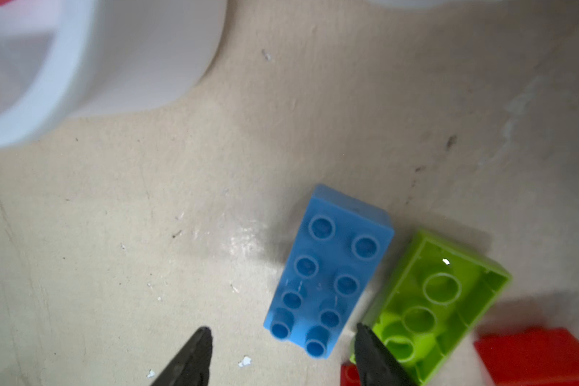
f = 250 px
In this image, the farther of the white rounded plastic tub at x=56, y=55 and the blue brick at x=346, y=232 from the gripper's fingertips is the white rounded plastic tub.
The horizontal direction the lime green lego at x=445, y=285 must move in the image to reach the white rounded plastic tub at x=56, y=55 is left.
Sliding the white rounded plastic tub at x=56, y=55 over to the lime green lego at x=445, y=285 would move it in the image in this vertical direction: down.
Pushing the white rounded plastic tub at x=56, y=55 to the lime green lego at x=445, y=285 moves it, in depth from the camera, farther
